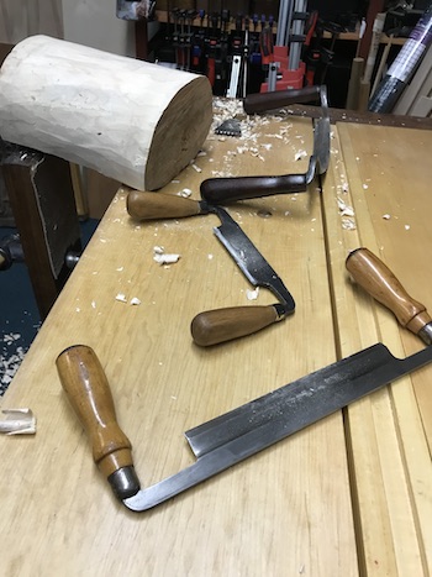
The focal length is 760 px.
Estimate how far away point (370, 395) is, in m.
0.707
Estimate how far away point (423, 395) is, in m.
0.711
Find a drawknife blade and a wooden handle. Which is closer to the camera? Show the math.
Drawknife blade: pixel (251, 258), depth ≈ 83.5 cm
Wooden handle: pixel (96, 412), depth ≈ 65.3 cm
Depths: 65.3 < 83.5
Closer to the camera: wooden handle
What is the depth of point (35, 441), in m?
0.655
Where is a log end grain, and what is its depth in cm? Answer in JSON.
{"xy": [179, 132], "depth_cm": 94.6}
